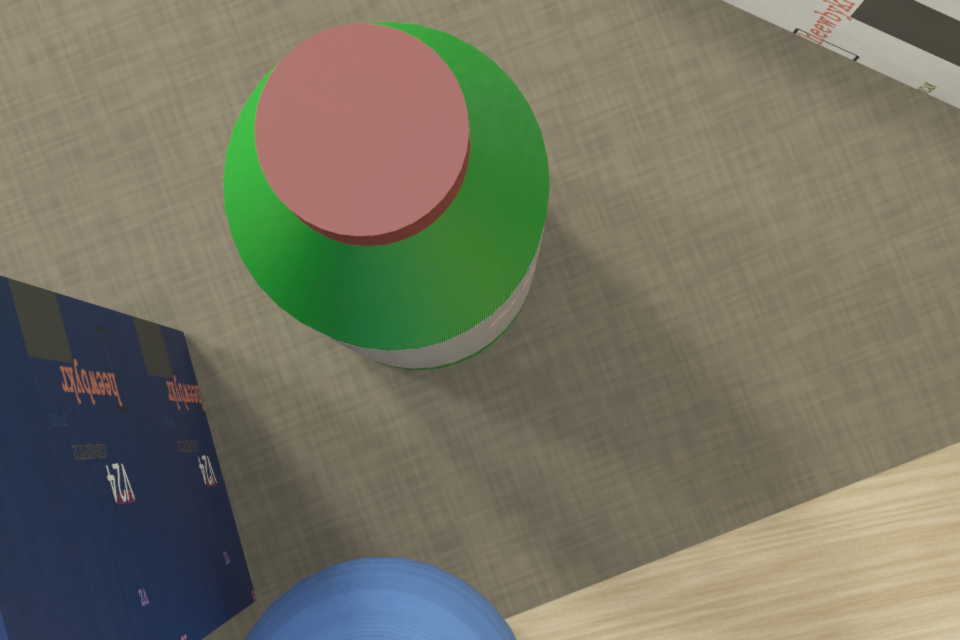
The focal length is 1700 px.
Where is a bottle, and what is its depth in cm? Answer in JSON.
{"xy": [390, 192], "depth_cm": 23.7}
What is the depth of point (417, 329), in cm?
28.3
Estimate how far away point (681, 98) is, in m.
0.410
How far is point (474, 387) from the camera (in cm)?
40.6
